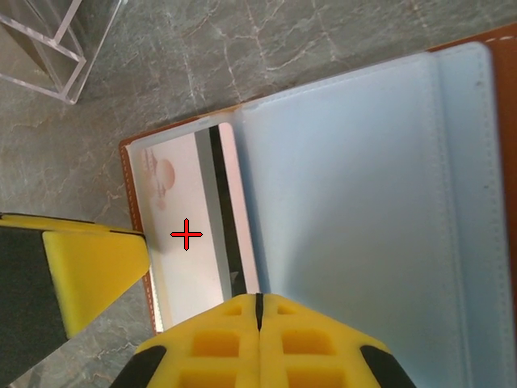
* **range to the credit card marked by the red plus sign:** 4.9 in.
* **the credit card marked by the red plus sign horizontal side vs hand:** Left.
